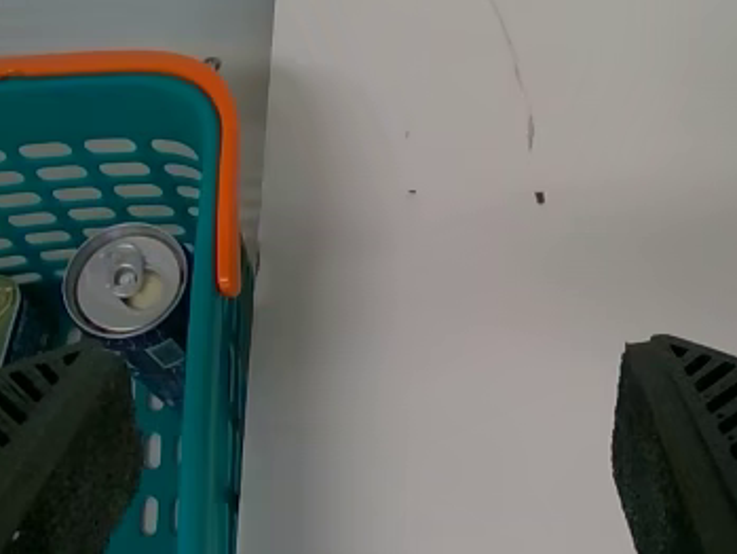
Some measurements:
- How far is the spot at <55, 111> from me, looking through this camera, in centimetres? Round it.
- around 39 centimetres
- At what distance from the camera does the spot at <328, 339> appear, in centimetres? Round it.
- around 35 centimetres
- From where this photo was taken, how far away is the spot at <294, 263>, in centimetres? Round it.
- around 37 centimetres
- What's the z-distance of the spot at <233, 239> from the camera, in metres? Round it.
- around 0.31 metres
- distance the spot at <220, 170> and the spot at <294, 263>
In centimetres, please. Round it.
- around 7 centimetres
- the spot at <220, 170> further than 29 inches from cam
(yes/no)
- no
